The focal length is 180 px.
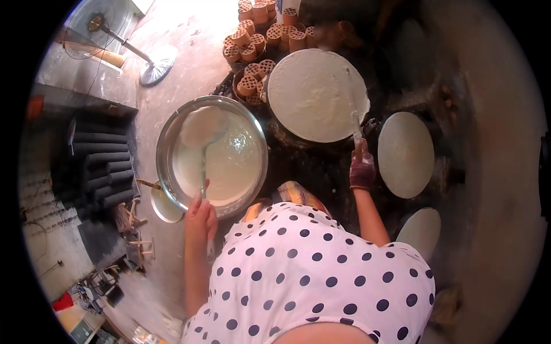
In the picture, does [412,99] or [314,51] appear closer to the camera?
[314,51]

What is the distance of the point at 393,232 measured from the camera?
670 mm

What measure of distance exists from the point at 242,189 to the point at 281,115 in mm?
414

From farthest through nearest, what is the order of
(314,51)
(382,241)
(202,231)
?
(314,51) → (382,241) → (202,231)

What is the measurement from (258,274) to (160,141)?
0.75 meters

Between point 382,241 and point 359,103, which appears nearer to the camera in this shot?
point 382,241

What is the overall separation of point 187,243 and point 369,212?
0.48 meters

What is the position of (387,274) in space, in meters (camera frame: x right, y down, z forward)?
(0.141, 0.136, 0.185)

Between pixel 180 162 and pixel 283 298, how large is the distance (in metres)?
0.85

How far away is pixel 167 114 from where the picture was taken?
50.16 inches

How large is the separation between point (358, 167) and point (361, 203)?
0.10 metres

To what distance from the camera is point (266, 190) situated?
146.1 centimetres

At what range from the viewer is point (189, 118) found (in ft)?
0.93

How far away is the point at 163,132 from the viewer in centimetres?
65.4

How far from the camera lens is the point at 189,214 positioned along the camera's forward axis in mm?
334

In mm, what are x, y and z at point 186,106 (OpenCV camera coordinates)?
(-442, -316, 655)

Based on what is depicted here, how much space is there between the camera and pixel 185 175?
0.82 m

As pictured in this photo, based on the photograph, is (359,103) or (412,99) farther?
(412,99)

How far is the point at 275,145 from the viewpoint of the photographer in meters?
1.39

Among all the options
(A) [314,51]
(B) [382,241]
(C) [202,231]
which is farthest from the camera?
(A) [314,51]

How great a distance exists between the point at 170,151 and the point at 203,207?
0.57 metres

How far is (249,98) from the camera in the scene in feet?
3.08

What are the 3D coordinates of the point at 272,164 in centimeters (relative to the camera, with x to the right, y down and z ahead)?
(-10.2, -9.9, 140.4)
